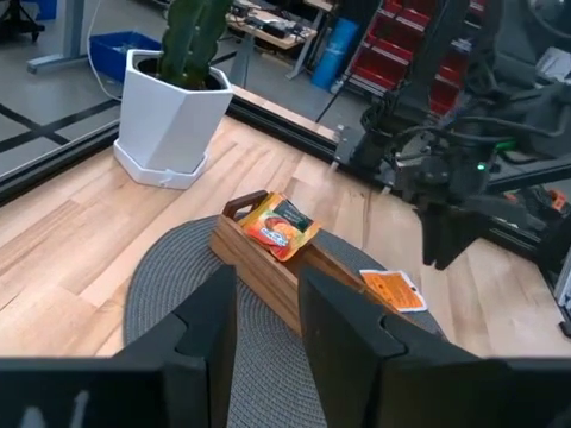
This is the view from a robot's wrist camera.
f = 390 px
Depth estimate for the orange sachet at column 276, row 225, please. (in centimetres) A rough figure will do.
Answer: The orange sachet at column 276, row 225 sits about 42 cm away.
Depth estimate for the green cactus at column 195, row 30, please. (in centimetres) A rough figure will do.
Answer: The green cactus at column 195, row 30 sits about 42 cm away.
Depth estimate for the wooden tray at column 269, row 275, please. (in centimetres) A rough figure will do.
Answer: The wooden tray at column 269, row 275 sits about 39 cm away.
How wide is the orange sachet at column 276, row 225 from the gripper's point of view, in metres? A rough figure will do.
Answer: My estimate is 0.07 m.
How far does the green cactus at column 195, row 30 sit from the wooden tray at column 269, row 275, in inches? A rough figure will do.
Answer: The distance is about 11 in.
